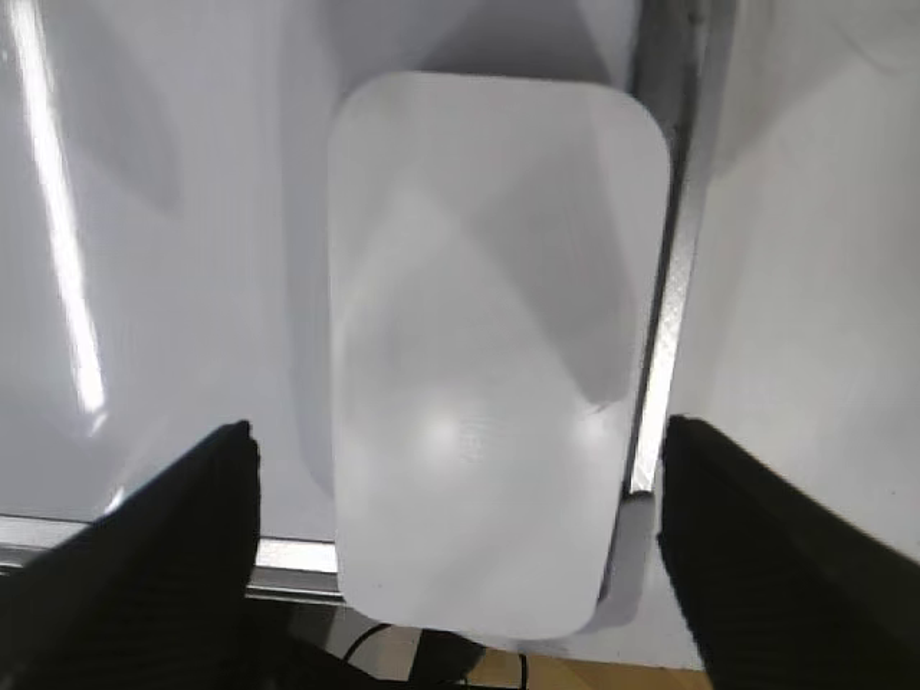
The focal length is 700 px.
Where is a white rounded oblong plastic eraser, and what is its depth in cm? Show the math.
Pixel: (496, 204)
Edge pixels: (332, 345), (639, 367)
Apparent span = √((639 - 332)² + (367 - 345)²) = 308 px
Physical span ≈ 6.0 cm
Distance = focal length · physical span / apparent span = 700 · 6.0 / 308 = 13.6 cm
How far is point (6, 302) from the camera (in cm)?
17.8
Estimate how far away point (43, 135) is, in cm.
16.0
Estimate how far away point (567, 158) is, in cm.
12.4
